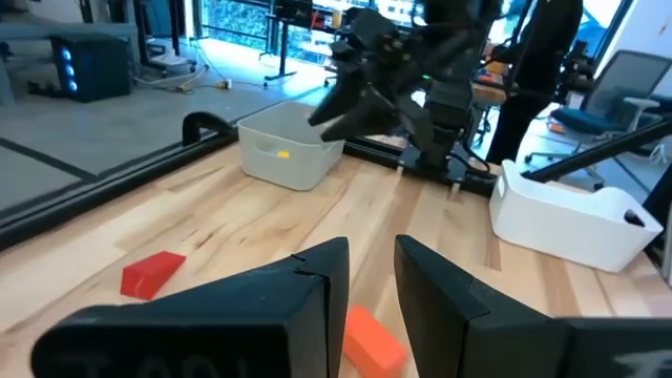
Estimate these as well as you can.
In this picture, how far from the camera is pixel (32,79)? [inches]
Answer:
117.7 inches
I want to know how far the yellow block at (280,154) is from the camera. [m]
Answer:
0.505 metres
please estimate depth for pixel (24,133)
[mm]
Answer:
2278 millimetres
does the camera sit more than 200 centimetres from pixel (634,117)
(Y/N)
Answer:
Y
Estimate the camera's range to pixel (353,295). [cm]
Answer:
36.2 centimetres
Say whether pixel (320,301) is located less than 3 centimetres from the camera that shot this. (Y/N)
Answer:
N
